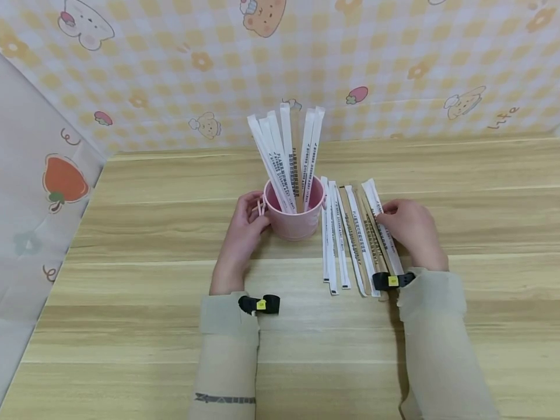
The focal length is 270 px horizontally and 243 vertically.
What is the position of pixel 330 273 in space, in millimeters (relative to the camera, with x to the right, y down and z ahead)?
(83, 117, 454)

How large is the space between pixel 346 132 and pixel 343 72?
0.157m

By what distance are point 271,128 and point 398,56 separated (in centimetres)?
26.2

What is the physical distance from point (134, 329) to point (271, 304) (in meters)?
0.221

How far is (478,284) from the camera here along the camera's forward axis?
17.43 inches

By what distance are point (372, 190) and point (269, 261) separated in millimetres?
249

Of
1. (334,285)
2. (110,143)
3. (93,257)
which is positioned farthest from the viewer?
(110,143)

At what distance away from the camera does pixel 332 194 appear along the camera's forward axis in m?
0.541

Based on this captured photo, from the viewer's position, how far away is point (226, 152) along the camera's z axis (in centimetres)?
64.6

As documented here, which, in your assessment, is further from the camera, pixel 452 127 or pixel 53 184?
pixel 452 127

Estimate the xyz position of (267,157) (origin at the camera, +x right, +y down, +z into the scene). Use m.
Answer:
(-0.019, -0.088, 0.411)

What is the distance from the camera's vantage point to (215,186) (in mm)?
569

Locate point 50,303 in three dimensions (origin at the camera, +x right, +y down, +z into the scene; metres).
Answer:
(-0.389, 0.176, 0.448)

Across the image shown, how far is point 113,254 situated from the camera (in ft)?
1.616

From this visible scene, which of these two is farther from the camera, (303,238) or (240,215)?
(303,238)

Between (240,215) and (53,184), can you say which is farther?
(53,184)

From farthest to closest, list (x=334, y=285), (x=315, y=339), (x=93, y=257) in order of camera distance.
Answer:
(x=93, y=257) > (x=334, y=285) > (x=315, y=339)

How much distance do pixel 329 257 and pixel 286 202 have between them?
129 mm

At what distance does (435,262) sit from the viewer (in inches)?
14.67

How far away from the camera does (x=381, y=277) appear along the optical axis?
425 mm

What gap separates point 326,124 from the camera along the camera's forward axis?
0.587 meters

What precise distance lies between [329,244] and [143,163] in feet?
1.497

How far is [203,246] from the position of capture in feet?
1.637
